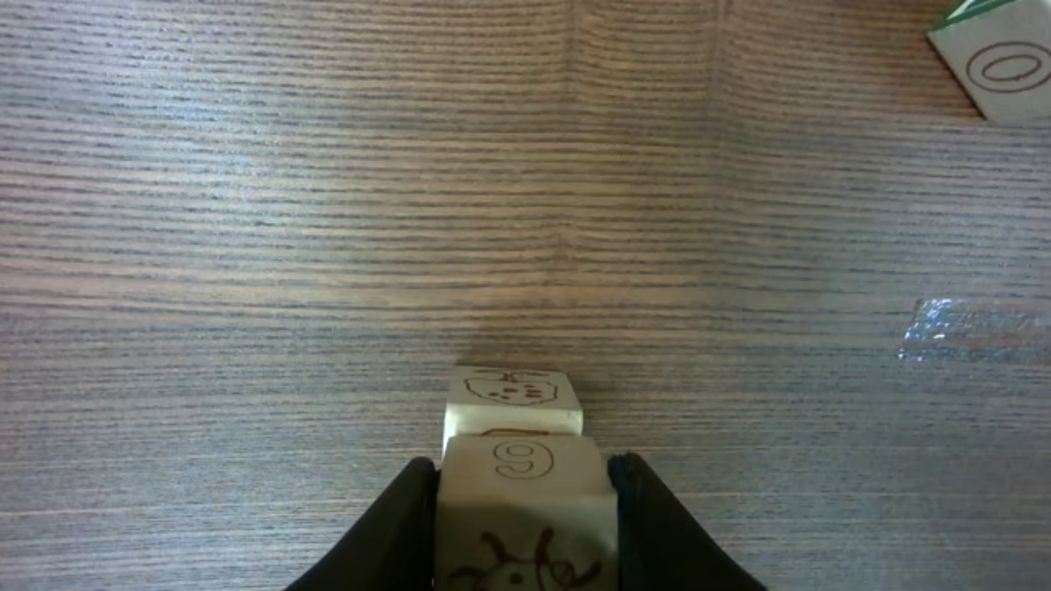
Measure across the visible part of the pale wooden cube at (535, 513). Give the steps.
Actual span: about 2.7 cm
Edges: (437, 513), (616, 513)
Span in the image = 616 - 437 = 179 px
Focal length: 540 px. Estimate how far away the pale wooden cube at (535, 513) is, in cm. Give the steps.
Depth = focal length * actual span / span in the image = 540 * 2.7 / 179 = 8.1 cm
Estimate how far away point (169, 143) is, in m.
0.13
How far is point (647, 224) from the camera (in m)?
0.14
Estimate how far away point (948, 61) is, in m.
0.13
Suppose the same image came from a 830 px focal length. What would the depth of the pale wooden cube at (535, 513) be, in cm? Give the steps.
Depth = focal length * actual span / span in the image = 830 * 2.7 / 179 = 12.5 cm
